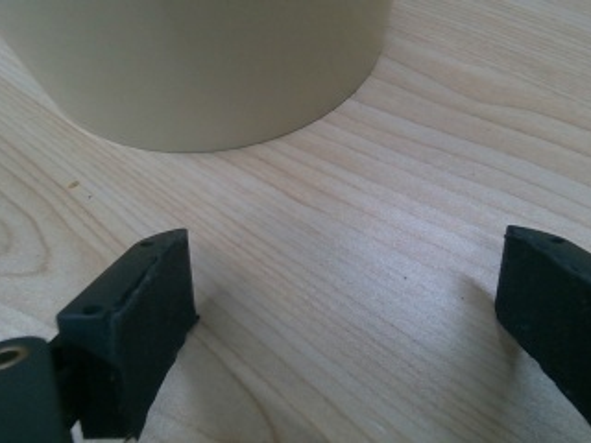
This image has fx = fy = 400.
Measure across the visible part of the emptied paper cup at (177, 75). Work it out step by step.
Real size ≈ 10.5 cm
Edges: (34, 75), (366, 75)
Apparent size = 366 − 34 = 332 px
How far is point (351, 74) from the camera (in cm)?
13.1
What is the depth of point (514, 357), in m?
0.097
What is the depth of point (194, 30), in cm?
9.1
